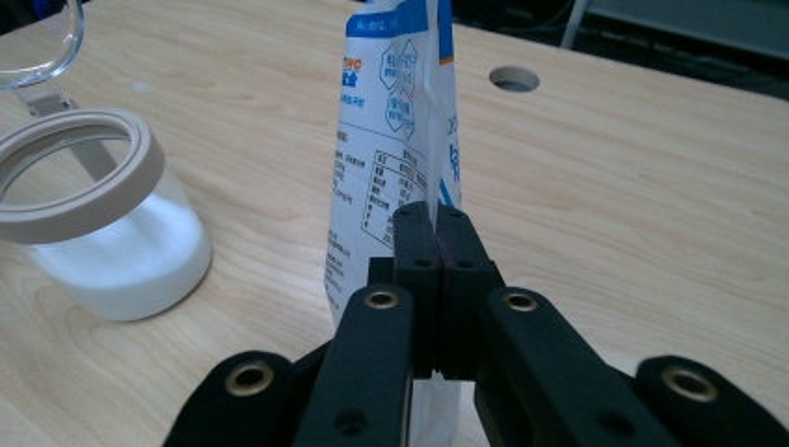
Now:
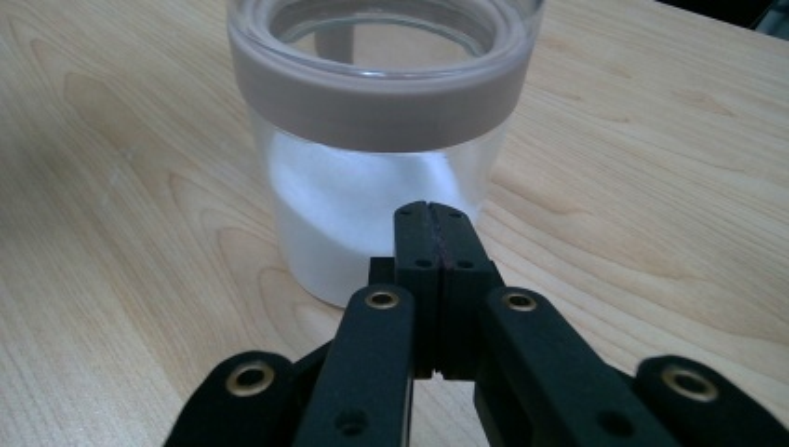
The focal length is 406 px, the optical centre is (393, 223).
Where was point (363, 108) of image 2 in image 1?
[33, 227]
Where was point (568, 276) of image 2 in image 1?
[280, 264]
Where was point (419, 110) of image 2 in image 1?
[64, 221]
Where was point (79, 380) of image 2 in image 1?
out of view
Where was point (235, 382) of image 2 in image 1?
on the gripper
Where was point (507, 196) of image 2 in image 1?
[250, 217]
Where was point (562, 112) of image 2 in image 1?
[309, 139]
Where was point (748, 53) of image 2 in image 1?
[469, 53]
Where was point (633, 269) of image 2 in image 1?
[326, 249]
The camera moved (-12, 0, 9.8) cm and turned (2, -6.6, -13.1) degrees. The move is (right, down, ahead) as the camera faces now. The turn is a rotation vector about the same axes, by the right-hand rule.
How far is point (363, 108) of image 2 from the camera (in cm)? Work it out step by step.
In image 1: (33, 227)
Lens distortion: small
Without the rotation = (33, 227) rotated by (-2, 6.6, 13.1) degrees = (115, 171)
Shift in x = 115 - 363 = -248 px
Pixels from centre = 115 - 393 = -278 px
Depth = (focal length * move right - pixels from centre * move ahead) / shift = (406 * (-12) - (-278) * 9.8) / (-248) = (-4872 - (-2724.4)) / (-248) = -2147.6 / (-248) = 8.7 cm
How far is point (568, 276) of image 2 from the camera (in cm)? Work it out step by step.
In image 1: (280, 264)
Lens distortion: small
Without the rotation = (280, 264) rotated by (-2, 6.6, 13.1) degrees = (321, 256)
Shift in x = 321 - 568 = -247 px
Pixels from centre = 321 - 393 = -72 px
Depth = (focal length * move right - pixels from centre * move ahead) / shift = (406 * (-12) - (-72) * 9.8) / (-247) = (-4872 - (-705.6)) / (-247) = -4166.4 / (-247) = 16.9 cm
